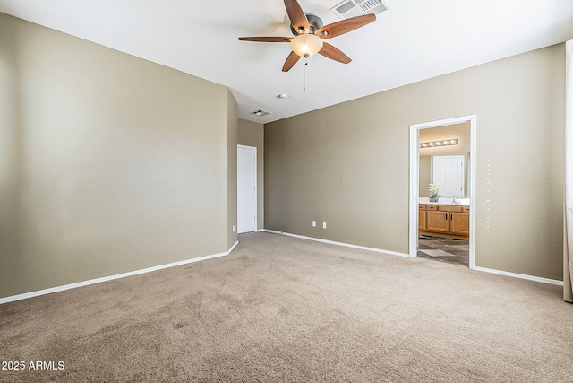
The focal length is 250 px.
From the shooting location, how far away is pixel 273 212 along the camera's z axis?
6.60 metres

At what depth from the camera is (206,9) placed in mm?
2430

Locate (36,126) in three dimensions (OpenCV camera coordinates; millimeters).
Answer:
(-2646, -682, 2662)

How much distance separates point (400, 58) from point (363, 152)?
5.77ft

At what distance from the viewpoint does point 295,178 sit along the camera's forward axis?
6.05 meters

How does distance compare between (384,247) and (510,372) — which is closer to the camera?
(510,372)

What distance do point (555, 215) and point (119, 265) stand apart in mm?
5362

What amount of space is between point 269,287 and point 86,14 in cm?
343

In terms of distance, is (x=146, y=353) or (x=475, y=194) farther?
(x=475, y=194)

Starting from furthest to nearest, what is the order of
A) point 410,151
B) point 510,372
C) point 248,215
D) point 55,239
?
point 248,215 > point 410,151 > point 55,239 > point 510,372

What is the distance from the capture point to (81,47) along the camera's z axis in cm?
294

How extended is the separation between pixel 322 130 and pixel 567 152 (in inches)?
144

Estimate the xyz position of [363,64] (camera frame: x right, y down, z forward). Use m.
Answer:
(1.07, -1.75, 3.46)

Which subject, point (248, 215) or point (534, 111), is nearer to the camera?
point (534, 111)

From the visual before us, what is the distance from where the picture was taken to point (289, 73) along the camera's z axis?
12.4 feet

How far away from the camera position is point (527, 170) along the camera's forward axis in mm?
3152

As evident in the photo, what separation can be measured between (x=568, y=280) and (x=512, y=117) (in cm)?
199

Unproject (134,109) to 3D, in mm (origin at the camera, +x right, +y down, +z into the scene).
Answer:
(-2017, -1083, 3346)

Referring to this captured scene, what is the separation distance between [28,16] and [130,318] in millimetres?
3157

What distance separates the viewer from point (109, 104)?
123 inches

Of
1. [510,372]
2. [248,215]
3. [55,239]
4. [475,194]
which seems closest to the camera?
[510,372]

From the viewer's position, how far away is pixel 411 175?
4.15 metres

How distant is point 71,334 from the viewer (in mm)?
1958
